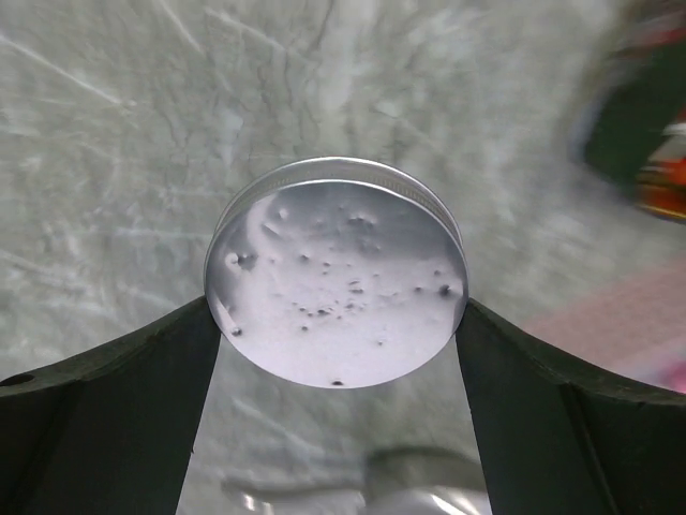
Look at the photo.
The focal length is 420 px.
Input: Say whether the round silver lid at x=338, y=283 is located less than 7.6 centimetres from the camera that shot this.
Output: No
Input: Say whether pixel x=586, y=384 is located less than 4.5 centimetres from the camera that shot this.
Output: No
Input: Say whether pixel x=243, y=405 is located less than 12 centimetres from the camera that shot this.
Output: No
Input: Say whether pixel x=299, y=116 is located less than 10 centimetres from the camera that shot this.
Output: No
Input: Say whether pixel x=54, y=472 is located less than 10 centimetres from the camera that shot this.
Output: Yes
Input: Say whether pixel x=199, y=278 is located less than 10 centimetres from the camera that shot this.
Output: No
